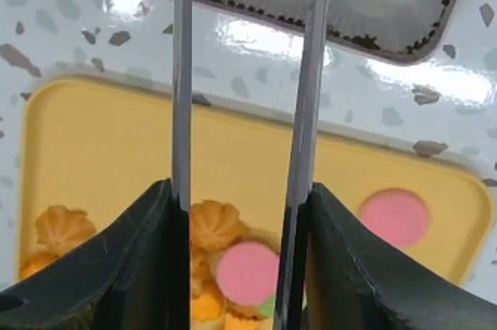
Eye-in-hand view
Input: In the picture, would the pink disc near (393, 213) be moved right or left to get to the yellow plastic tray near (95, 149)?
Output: left
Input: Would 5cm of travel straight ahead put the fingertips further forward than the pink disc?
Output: no
